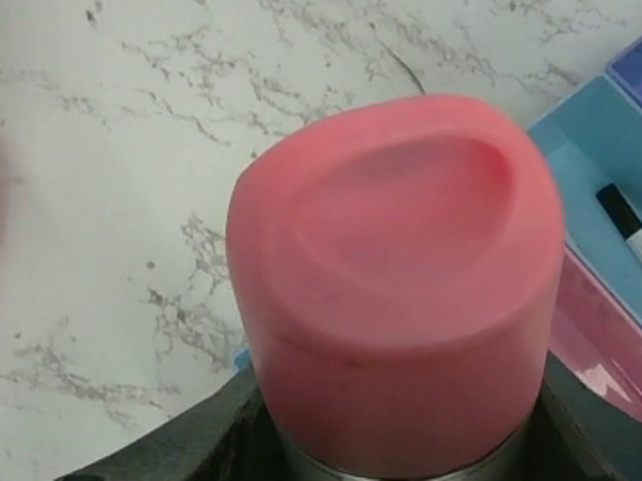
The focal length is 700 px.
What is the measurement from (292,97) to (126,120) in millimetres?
99

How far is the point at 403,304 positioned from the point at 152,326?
33.2cm

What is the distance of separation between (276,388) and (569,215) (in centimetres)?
31.6

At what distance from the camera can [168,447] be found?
0.091 metres

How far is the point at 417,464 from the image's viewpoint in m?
0.093

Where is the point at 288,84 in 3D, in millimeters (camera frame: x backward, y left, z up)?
(-427, 18, 92)

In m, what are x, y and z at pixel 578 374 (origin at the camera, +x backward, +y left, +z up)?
(-0.349, -0.134, -0.070)

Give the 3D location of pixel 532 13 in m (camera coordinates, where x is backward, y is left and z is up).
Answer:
(-0.419, -0.129, 0.139)

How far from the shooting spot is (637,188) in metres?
0.361

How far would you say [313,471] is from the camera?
10.3 cm

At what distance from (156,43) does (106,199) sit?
102 millimetres

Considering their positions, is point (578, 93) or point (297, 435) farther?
point (578, 93)

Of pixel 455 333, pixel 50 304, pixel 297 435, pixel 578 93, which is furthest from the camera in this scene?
pixel 50 304

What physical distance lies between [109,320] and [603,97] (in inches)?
11.22

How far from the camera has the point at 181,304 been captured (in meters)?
0.395

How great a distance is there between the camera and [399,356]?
7.8 centimetres

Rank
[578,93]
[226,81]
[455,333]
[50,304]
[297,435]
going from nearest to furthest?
[455,333] → [297,435] → [578,93] → [50,304] → [226,81]

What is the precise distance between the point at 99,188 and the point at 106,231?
0.088 ft

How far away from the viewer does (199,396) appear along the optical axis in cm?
37.9

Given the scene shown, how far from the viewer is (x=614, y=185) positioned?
371mm

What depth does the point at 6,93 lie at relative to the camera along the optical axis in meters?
0.450

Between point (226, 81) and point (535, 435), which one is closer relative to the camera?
point (535, 435)

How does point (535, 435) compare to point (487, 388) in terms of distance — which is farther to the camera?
point (535, 435)
